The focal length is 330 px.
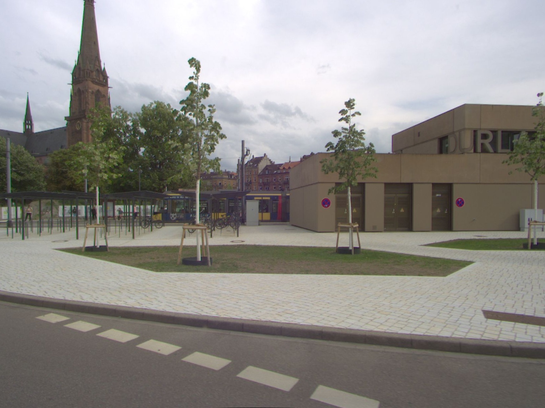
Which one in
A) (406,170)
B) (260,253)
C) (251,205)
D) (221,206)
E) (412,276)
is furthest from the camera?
(221,206)

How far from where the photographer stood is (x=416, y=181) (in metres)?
20.7

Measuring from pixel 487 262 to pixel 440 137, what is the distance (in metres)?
15.2

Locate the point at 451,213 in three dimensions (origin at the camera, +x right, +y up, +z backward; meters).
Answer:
(10.99, -0.58, -21.29)

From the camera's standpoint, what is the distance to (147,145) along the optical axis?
2322 inches

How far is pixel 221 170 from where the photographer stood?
10748 millimetres

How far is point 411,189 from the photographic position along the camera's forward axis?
20931 millimetres

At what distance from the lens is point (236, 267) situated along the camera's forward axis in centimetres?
911

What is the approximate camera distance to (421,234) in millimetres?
19280

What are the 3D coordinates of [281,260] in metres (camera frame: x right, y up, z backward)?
(0.30, -1.85, -11.38)

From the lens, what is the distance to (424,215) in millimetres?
20698

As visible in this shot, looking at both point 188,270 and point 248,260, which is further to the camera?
point 248,260

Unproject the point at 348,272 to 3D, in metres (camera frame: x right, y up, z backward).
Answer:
(1.92, -1.69, -8.65)

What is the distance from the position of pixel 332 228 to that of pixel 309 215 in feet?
8.41

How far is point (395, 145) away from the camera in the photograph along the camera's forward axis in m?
29.6

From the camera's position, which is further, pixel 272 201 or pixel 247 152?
pixel 272 201

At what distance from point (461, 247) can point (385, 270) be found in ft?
25.3

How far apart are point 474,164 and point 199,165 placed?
18364mm

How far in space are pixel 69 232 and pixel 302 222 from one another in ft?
51.1

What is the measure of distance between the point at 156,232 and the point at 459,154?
1980 cm

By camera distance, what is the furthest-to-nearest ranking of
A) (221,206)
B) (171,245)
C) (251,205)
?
(221,206) → (251,205) → (171,245)

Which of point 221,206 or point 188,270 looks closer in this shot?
point 188,270

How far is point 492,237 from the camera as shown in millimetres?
18532
